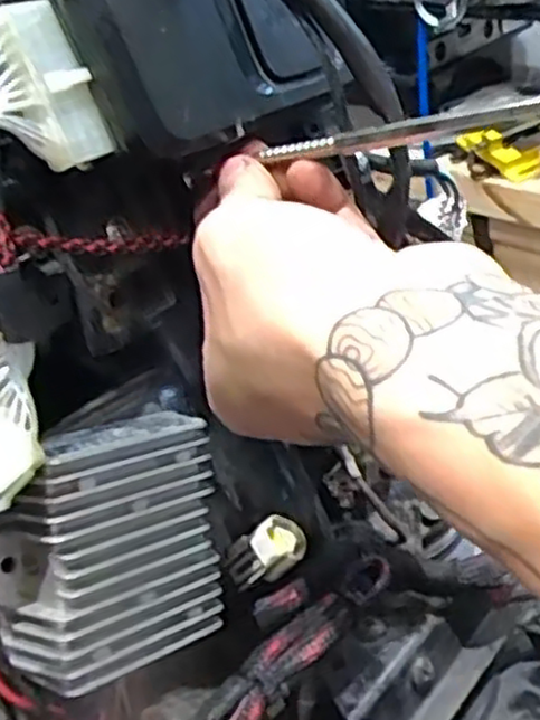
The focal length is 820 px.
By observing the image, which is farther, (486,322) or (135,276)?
(135,276)

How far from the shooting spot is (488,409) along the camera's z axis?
151 mm

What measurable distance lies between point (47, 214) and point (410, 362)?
6.71 inches

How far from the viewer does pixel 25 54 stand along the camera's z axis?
0.235 metres

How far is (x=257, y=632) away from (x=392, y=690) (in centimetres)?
6.0

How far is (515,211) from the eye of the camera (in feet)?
3.937

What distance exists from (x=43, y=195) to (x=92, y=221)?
0.74 inches

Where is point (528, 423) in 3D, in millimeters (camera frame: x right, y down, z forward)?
(47, 11, 146)

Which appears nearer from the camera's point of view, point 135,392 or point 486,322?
point 486,322

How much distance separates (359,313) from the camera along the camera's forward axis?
0.175 metres

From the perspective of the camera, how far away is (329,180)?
26.2cm

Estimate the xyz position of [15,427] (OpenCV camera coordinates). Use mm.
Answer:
(-74, 19, 251)

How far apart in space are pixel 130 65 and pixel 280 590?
208mm

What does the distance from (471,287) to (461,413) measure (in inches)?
1.41

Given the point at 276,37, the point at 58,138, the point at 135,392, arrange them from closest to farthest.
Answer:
the point at 58,138 < the point at 276,37 < the point at 135,392

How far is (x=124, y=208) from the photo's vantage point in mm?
294

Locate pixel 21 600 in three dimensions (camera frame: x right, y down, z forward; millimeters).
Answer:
(-79, 77, 282)

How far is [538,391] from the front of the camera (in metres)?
0.149

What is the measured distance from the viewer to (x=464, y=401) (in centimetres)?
15.4

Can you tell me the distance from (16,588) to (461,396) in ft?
0.607

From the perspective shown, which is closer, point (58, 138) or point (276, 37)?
point (58, 138)

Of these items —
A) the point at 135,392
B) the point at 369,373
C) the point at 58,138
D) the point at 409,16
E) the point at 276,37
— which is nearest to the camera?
the point at 369,373

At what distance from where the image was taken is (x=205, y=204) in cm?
28.5
